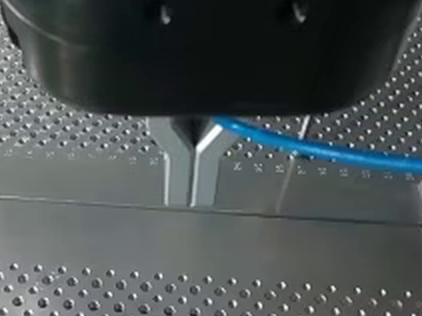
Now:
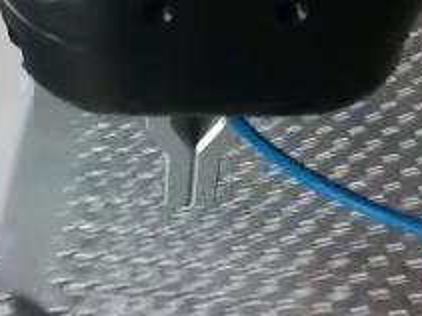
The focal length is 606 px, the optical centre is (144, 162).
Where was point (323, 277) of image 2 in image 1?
out of view
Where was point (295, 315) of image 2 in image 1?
out of view
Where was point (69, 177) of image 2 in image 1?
out of view
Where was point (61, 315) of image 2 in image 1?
out of view
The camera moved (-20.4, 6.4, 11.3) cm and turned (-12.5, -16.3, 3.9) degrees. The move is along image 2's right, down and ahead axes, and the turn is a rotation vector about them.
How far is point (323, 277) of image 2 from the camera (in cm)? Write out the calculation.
Same point in image 1: out of view, so can't triangulate
Estimated depth ≈ 36.1 cm
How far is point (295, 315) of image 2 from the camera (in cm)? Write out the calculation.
Same point in image 1: out of view, so can't triangulate
Estimated depth ≈ 35.5 cm
